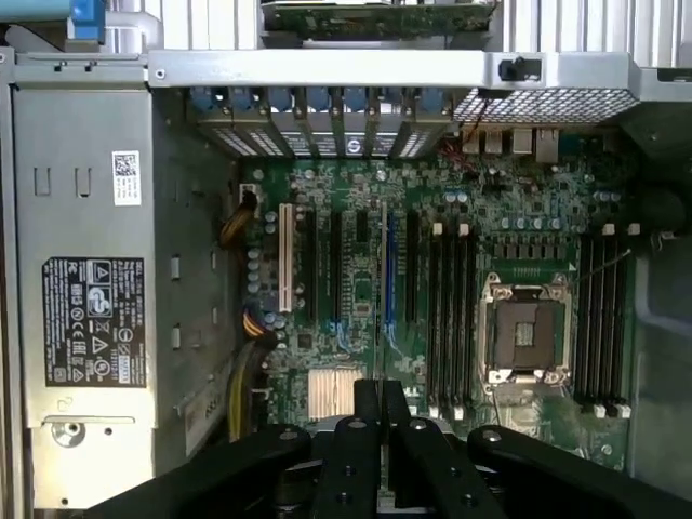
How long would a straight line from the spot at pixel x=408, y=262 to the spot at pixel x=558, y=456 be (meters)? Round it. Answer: 0.26 meters
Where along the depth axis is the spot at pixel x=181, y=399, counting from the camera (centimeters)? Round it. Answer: 24 centimeters
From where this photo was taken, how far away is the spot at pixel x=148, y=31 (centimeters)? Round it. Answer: 23 centimeters
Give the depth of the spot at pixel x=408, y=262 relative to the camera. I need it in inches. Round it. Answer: 14 inches
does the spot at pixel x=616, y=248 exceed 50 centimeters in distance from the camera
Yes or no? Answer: no
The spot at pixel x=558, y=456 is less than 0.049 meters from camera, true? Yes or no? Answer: no
